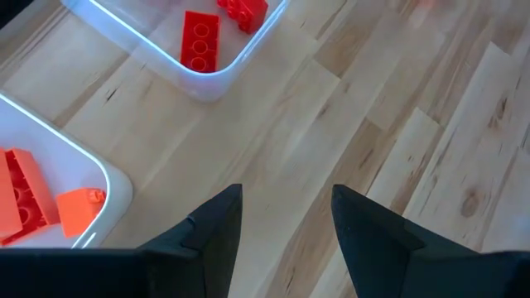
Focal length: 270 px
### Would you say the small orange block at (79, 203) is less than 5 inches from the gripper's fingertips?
no

